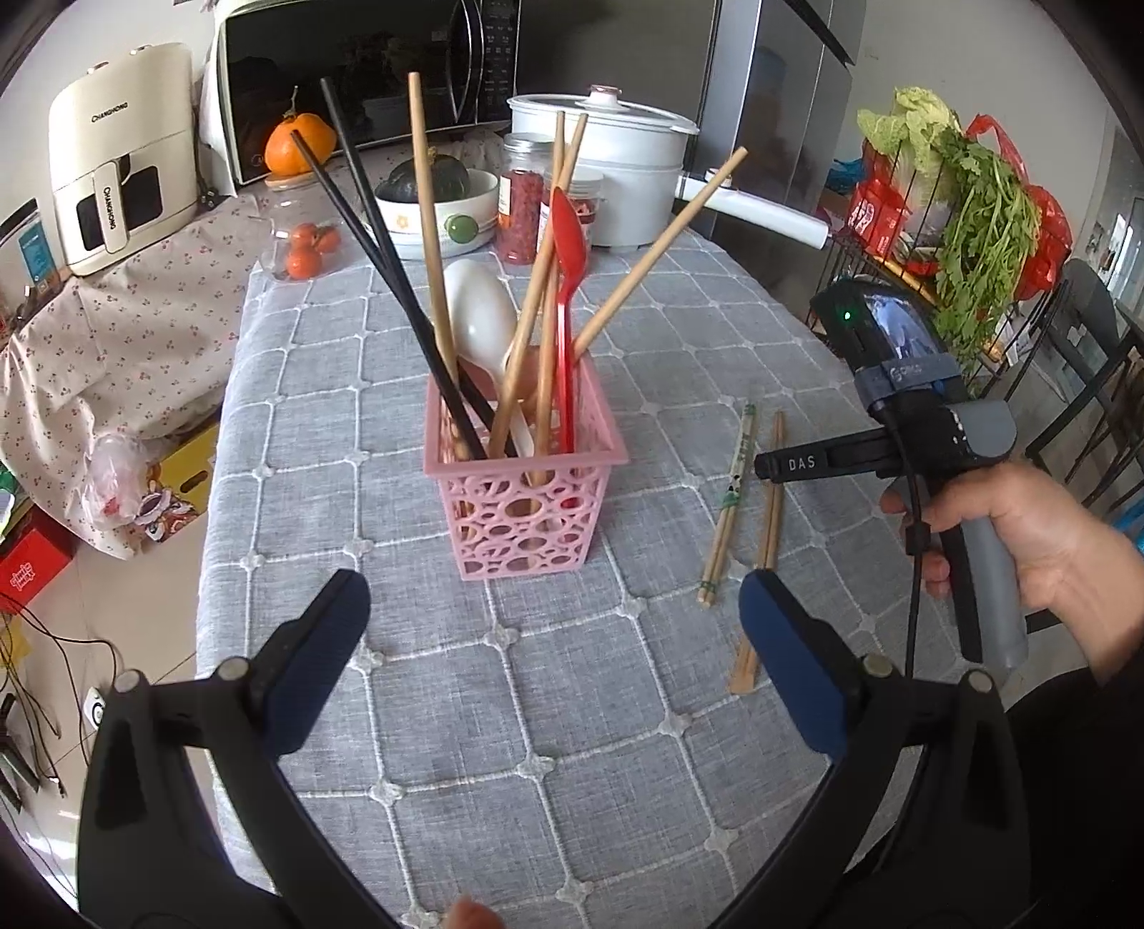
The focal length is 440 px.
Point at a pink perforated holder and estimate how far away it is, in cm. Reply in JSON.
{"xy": [510, 527], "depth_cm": 19.6}
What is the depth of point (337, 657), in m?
0.082
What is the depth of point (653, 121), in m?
0.355
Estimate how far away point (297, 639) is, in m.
0.071
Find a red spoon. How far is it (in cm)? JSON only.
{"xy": [565, 224], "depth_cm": 16.4}
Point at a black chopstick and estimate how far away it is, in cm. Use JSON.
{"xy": [450, 394], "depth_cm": 17.8}
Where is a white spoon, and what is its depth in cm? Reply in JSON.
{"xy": [482, 314], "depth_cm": 18.5}
